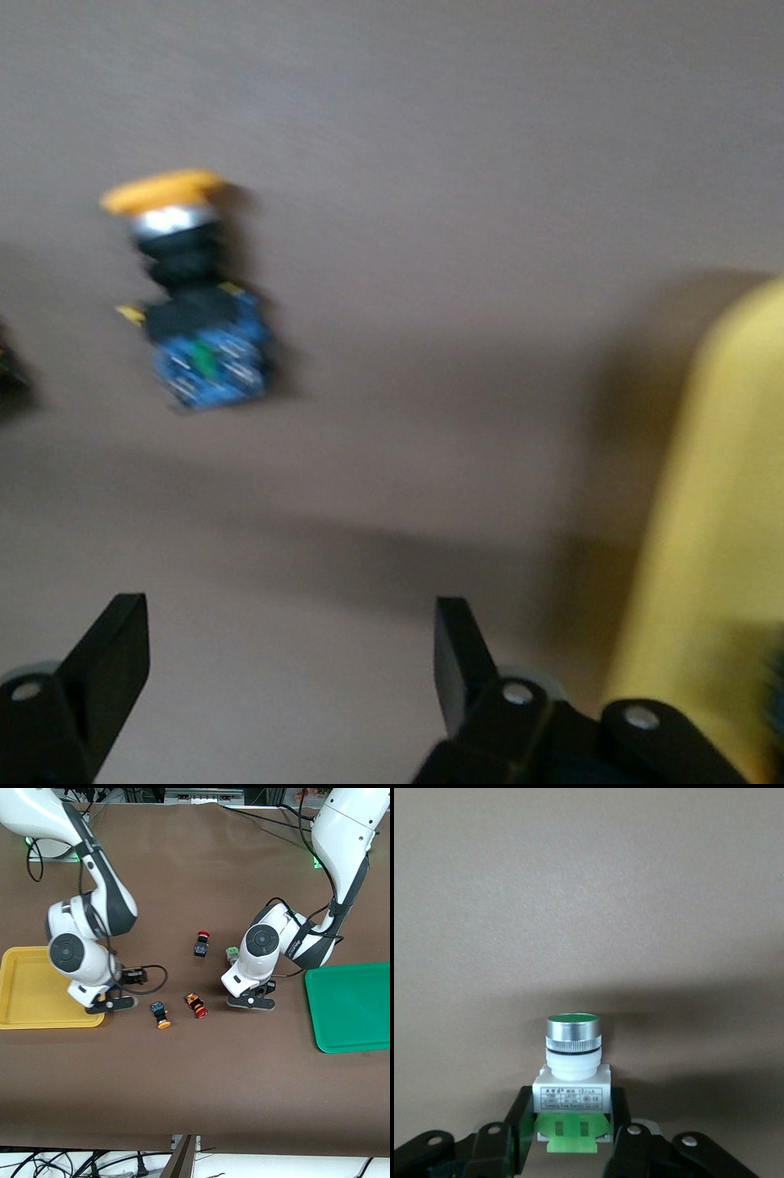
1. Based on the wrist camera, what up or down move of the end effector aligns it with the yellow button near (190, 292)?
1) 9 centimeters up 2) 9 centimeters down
1
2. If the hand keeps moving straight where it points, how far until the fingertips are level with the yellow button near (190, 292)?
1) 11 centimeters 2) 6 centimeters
2
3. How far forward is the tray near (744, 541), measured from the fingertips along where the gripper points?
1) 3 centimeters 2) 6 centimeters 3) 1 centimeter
2
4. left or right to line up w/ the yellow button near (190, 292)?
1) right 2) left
2
